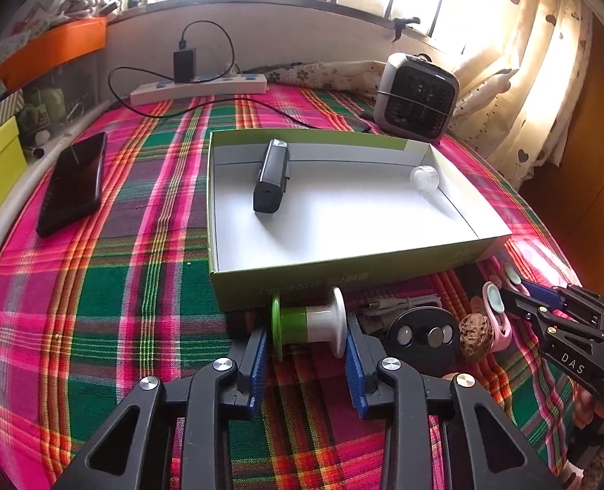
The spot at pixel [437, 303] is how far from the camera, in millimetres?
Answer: 141
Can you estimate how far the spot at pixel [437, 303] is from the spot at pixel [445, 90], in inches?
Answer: 12
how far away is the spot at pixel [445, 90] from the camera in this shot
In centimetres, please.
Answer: 26
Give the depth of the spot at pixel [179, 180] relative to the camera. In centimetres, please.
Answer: 19
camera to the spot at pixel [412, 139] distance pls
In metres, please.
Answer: 0.33
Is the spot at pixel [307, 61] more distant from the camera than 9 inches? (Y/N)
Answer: Y
